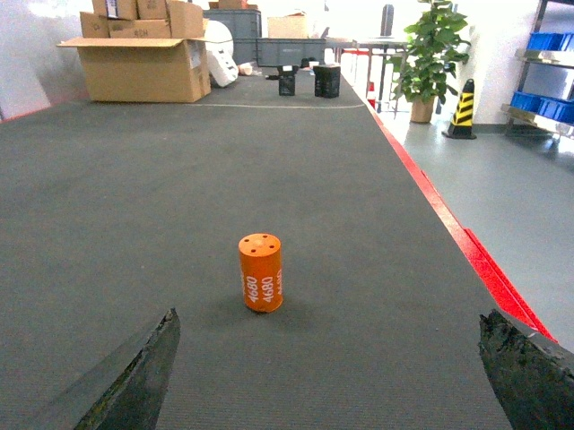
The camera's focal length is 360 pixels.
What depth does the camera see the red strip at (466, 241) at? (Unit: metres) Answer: 0.528 m
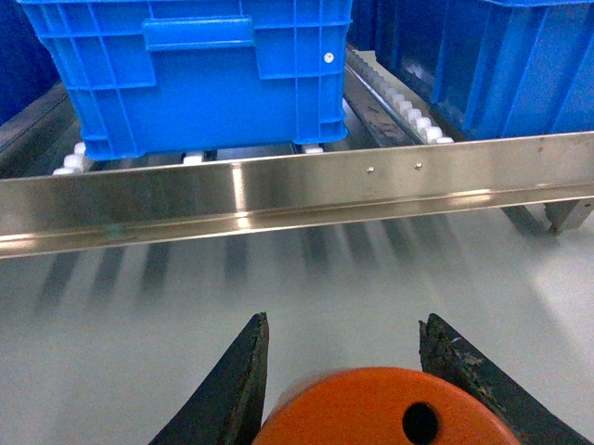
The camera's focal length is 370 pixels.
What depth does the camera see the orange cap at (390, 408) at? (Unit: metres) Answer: 0.060 m
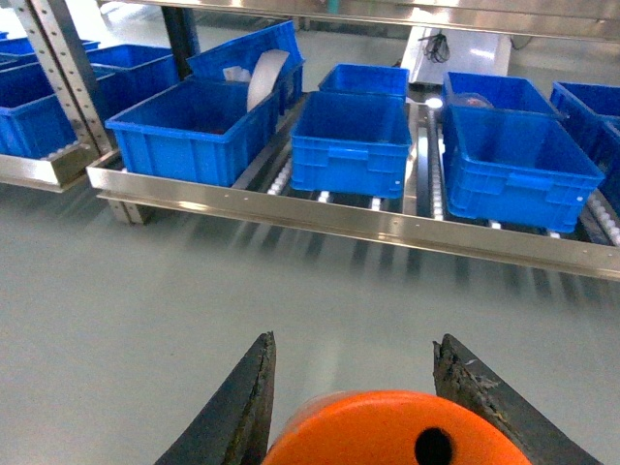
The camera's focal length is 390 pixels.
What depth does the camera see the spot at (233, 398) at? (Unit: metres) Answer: 0.073 m
